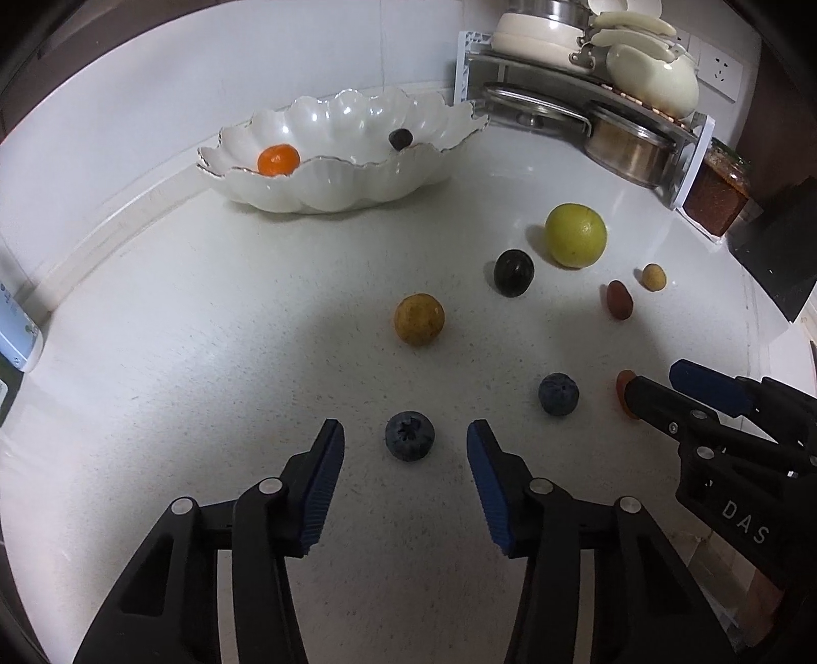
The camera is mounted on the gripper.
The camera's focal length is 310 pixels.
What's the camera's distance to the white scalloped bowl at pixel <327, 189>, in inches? about 7.5 inches
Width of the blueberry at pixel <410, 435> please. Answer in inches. about 0.9 inches
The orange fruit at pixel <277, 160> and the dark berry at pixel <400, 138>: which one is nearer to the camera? the orange fruit
